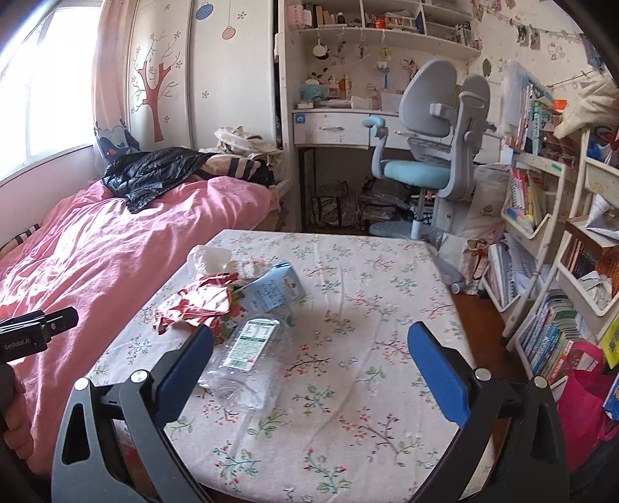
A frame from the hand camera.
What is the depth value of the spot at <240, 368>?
18.0 centimeters
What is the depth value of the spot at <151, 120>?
118.0 centimeters
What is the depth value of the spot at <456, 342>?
26.0 centimeters
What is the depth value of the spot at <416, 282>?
38.5 centimeters
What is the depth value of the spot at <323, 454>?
16.2 centimeters
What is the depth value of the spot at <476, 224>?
85.1 centimeters
